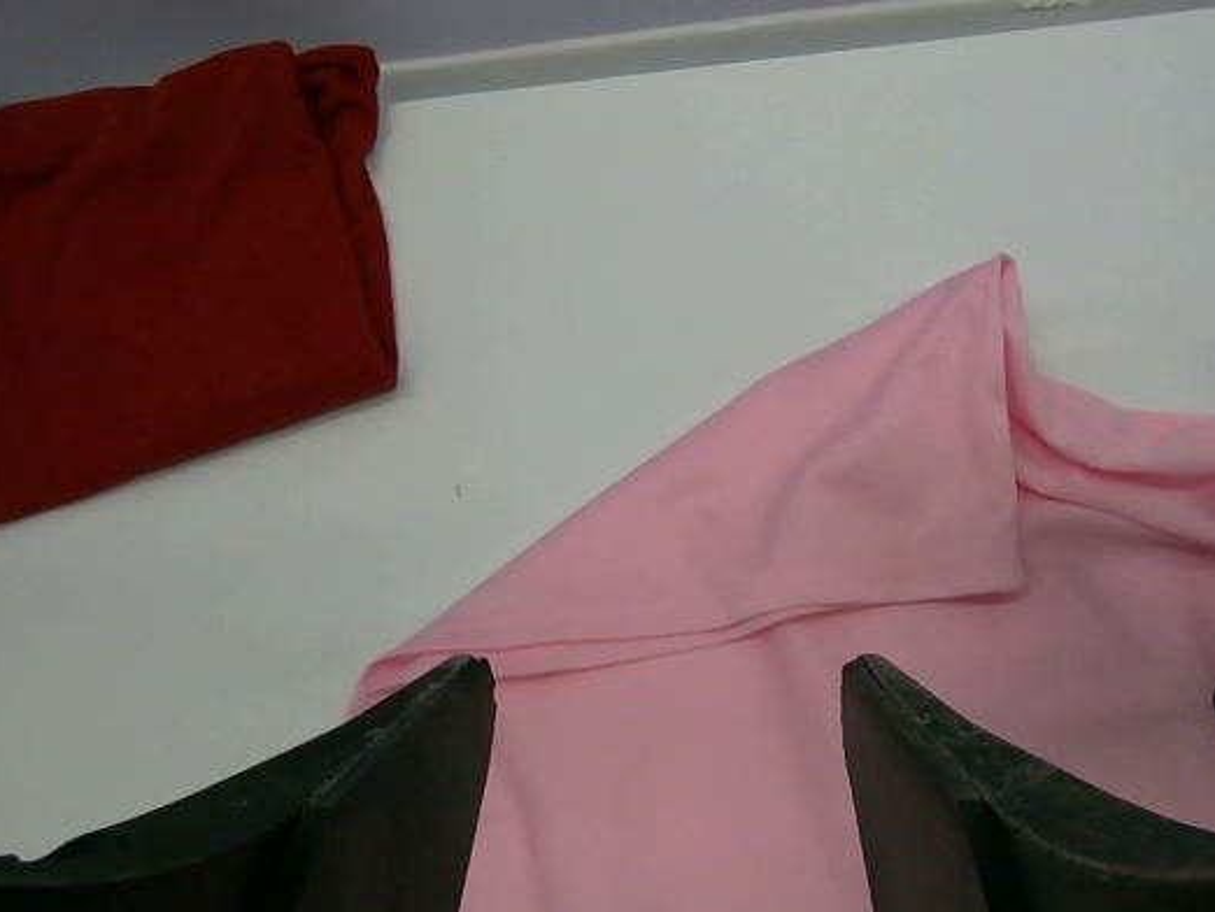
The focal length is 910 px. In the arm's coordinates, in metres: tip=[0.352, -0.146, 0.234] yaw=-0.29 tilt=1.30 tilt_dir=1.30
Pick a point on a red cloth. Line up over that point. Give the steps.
Red cloth: at (168, 250)
Spot straight below the gripper: (727, 841)
Error right in the picture ≈ -0.264 m
Error up in the picture ≈ 0.273 m
Picture right, in the arm's axes = (cos(yaw), sin(yaw)) = (cos(-0.29), sin(-0.29)) = (0.958, -0.286)
Picture up, in the arm's axes = (-sin(yaw), cos(yaw)) = (0.286, 0.958)
Move = error right · picture right + error up · picture up = -0.264 · (0.958, -0.286) + 0.273 · (0.286, 0.958) = (-0.175, 0.337) m
New position = tip + move = (0.352, -0.146) + (-0.175, 0.337) = (0.177, 0.191) m
Distance to move = √((-0.175)² + 0.337²) = 0.380 m
Lined up already (within 0.02 m)? 0.380 ≥ 0.02, so no
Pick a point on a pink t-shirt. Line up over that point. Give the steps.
Pink t-shirt: at (1043, 547)
Spot straight below the gripper: (727, 841)
Error right in the picture ≈ 0.132 m
Error up in the picture ≈ 0.113 m
Picture right, in the arm's axes = (cos(yaw), sin(yaw)) = (cos(-0.29), sin(-0.29)) = (0.958, -0.286)
Picture up, in the arm's axes = (-sin(yaw), cos(yaw)) = (0.286, 0.958)
Move = error right · picture right + error up · picture up = 0.132 · (0.958, -0.286) + 0.113 · (0.286, 0.958) = (0.159, 0.071) m
New position = tip + move = (0.352, -0.146) + (0.159, 0.071) = (0.511, -0.075) m
Distance to move = √(0.159² + 0.071²) = 0.174 m
Lined up already (within 0.02 m)? 0.174 ≥ 0.02, so no
